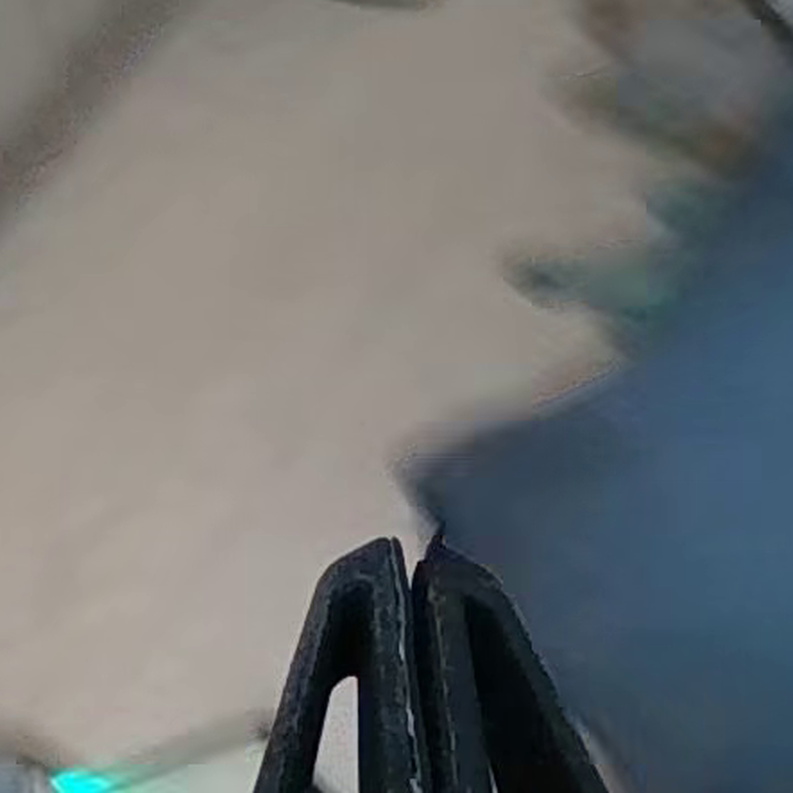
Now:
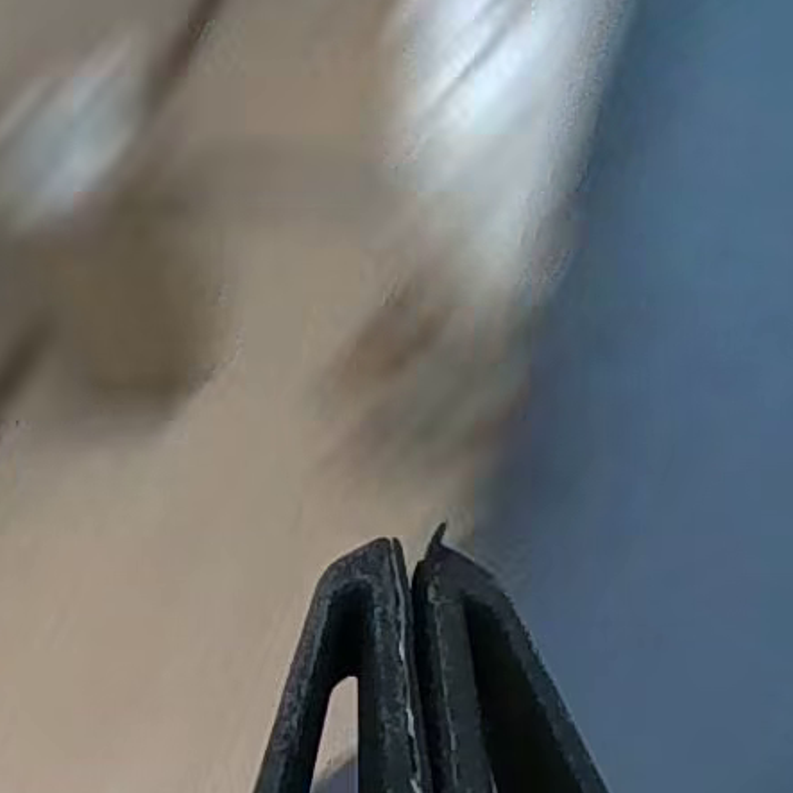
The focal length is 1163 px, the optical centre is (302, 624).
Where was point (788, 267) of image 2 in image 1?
out of view
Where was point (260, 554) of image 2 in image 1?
[434, 193]
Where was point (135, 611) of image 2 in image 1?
[291, 218]
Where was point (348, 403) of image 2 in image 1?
[574, 52]
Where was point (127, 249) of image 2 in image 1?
out of view
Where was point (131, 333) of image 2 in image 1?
out of view
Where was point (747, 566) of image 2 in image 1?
out of view
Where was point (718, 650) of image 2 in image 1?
out of view
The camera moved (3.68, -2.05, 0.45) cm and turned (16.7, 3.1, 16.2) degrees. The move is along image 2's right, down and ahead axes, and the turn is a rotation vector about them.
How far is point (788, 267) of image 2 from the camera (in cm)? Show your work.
Same point in image 1: out of view, so can't triangulate
Estimated depth ≈ 51.7 cm
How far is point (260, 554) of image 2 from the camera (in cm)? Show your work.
Same point in image 1: (434, 193)
Lens distortion: small
Corrected for the turn = (434, 193) rotated by (-16.7, -3.1, -16.2) degrees = (293, 537)
Shift in x = 293 - 260 = 33 px
Pixels from centre = 293 - 302 = -9 px
Depth = (focal length · move right - pixels from centre · move ahead) / shift = (1163 · 3.68 - (-9) · 0.45) / 33 = (4279.84 - (-4.05)) / 33 = 4283.89 / 33 = 129.8 cm
